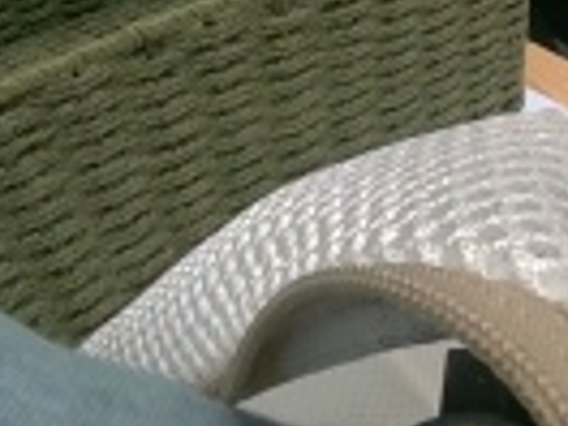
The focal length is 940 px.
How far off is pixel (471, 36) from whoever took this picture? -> In camera coordinates, pixel (471, 36) has a depth of 16.6 in.
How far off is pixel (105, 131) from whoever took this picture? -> In camera coordinates, pixel (105, 131) has a depth of 13.6 in.
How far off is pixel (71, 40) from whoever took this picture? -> In camera coordinates, pixel (71, 40) has a depth of 22.8 in.
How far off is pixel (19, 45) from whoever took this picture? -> In camera coordinates, pixel (19, 45) has a depth of 22.9 in.
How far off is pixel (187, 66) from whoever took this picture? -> In camera coordinates, pixel (187, 66) has a depth of 13.8 in.
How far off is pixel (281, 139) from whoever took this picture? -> In camera coordinates, pixel (281, 139) has a depth of 15.3 in.
